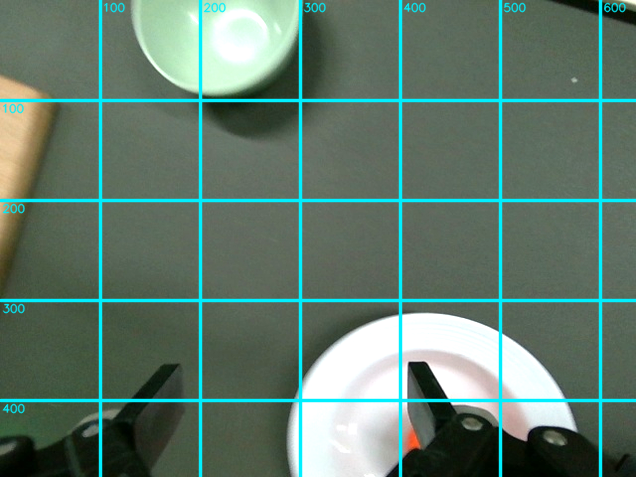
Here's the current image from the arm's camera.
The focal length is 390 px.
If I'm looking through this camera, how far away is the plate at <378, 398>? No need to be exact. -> about 33 cm
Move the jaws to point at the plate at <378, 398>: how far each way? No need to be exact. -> 6 cm right, 9 cm down
